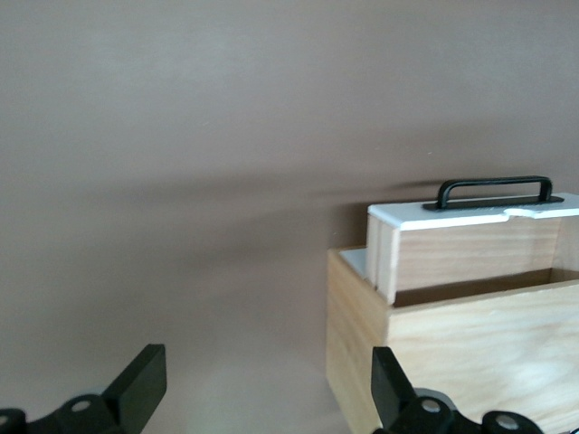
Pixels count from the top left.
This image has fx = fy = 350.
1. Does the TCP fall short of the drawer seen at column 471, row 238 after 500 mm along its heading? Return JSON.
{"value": false}
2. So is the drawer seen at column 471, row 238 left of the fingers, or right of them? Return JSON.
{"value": "right"}
